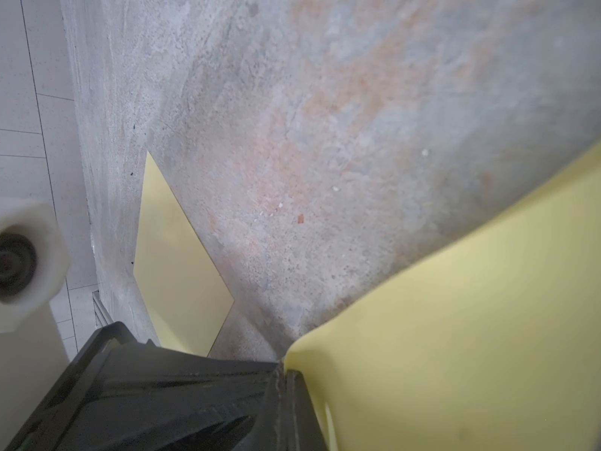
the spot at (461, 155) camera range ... 6.5cm
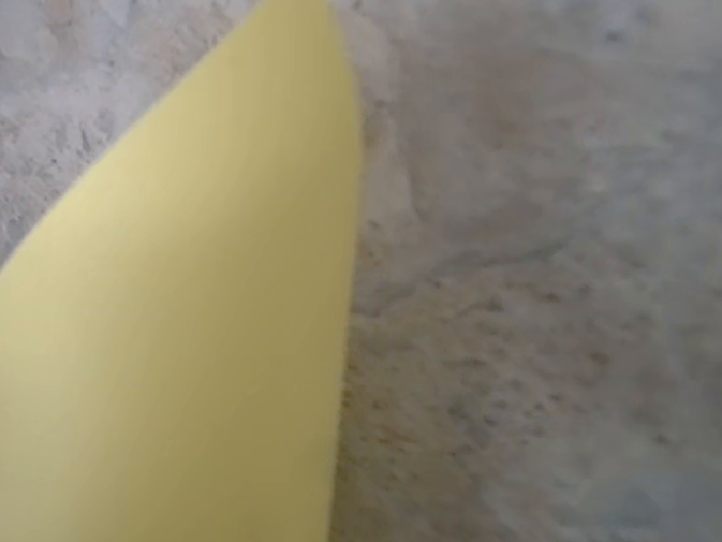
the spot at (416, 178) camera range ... 9.4cm
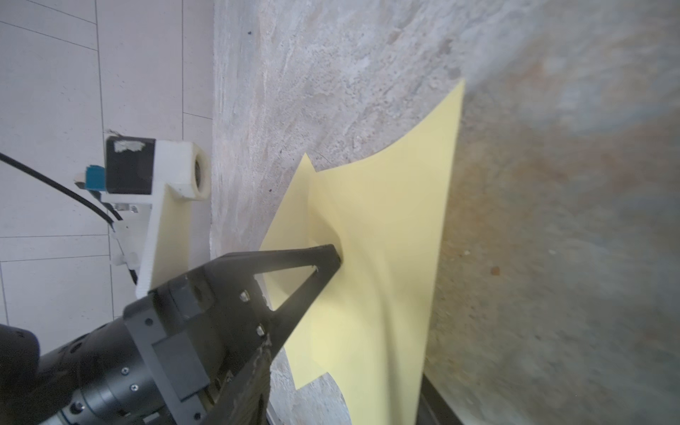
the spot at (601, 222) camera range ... 7.4cm
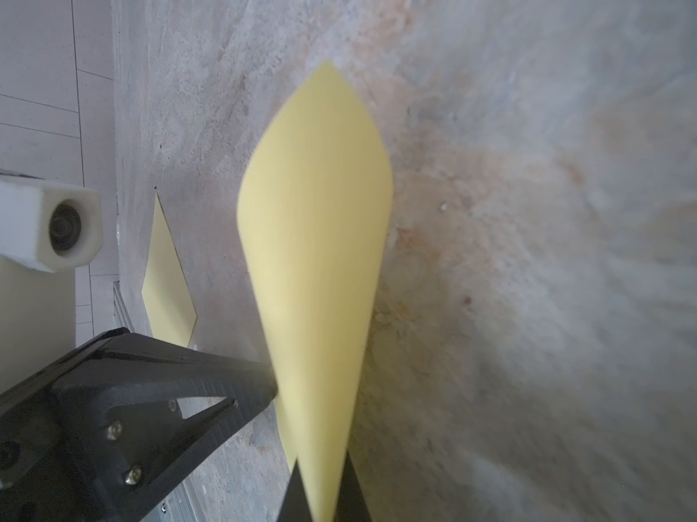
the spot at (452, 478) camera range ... 7.8cm
